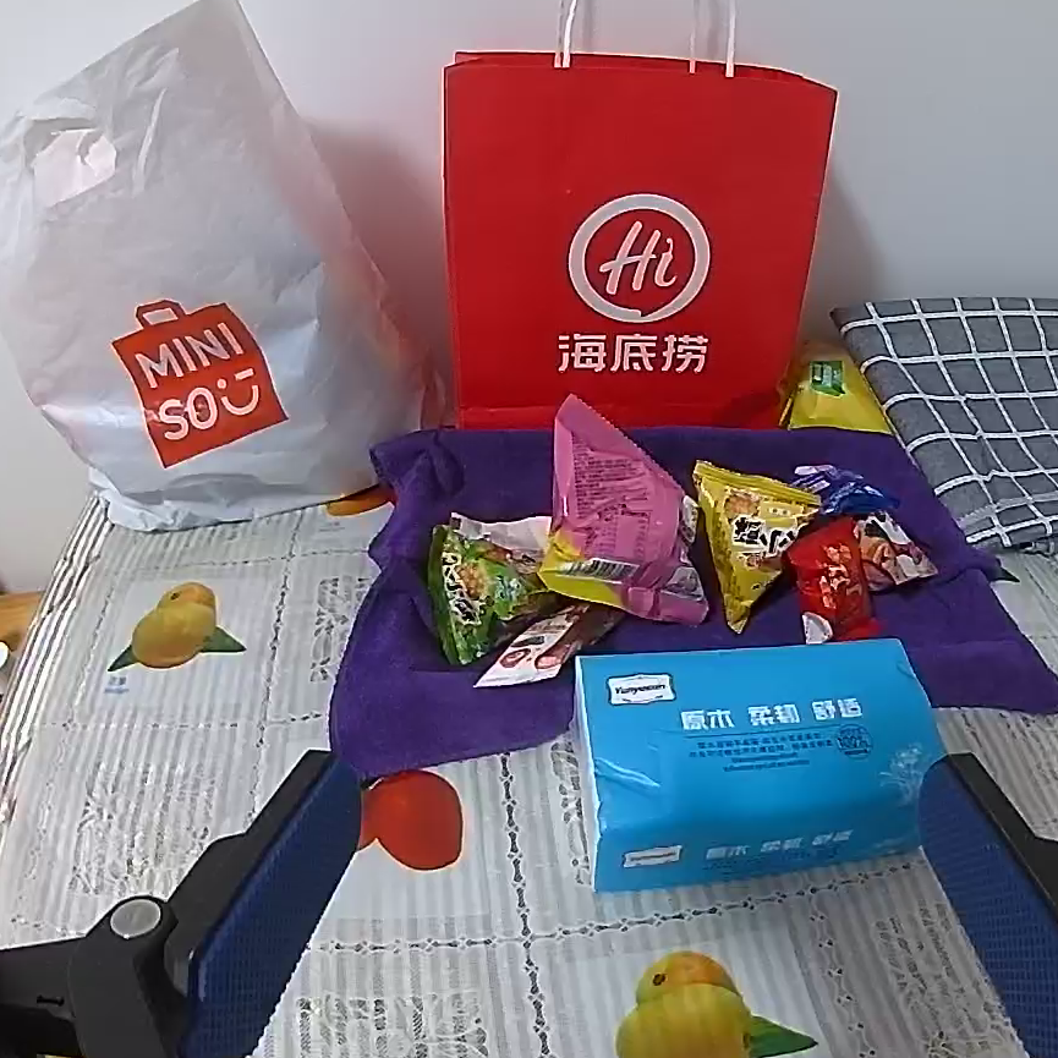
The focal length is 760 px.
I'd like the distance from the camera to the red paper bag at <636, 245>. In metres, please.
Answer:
0.42 m
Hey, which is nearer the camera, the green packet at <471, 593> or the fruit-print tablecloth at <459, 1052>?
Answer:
the fruit-print tablecloth
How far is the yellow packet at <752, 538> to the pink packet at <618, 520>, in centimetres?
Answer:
7 cm
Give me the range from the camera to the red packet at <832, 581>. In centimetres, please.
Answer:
40 cm
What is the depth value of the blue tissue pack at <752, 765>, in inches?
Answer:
11 in
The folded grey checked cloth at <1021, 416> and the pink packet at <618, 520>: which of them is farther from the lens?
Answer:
the folded grey checked cloth
